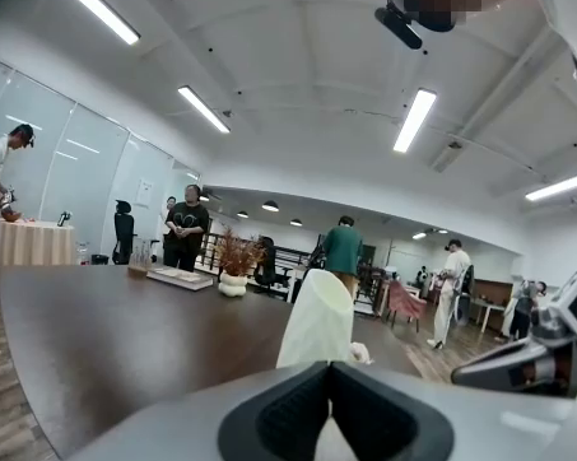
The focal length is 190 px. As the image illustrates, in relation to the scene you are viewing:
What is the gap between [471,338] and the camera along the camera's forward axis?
2.29 metres

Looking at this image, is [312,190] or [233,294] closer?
[233,294]

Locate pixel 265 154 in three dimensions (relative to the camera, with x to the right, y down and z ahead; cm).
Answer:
(-53.5, -170.4, 434.0)

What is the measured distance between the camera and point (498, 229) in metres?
2.71

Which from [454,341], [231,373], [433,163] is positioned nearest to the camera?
[231,373]

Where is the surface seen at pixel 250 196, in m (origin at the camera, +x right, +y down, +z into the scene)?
(-1.066, -0.948, 5.472)

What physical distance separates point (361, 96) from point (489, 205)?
11.576 feet

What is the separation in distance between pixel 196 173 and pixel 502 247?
7097mm

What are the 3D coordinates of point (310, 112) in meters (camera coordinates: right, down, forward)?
(0.343, -2.266, 3.488)

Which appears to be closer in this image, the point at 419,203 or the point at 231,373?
the point at 231,373

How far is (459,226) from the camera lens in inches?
118.28

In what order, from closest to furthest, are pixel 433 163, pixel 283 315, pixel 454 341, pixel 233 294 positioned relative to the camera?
pixel 283 315
pixel 233 294
pixel 454 341
pixel 433 163

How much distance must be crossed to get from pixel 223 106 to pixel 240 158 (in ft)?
3.95

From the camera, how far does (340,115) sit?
3.29 metres

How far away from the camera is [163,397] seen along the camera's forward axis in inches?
6.69

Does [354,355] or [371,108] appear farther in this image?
[371,108]

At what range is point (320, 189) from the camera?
152.51 inches

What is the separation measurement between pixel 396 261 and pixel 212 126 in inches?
218.33

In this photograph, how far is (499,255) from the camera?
10.556ft

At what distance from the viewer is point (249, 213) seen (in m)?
5.52

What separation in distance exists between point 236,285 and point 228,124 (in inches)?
178.50

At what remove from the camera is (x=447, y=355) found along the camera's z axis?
5.318ft

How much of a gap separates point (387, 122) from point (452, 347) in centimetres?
396.8
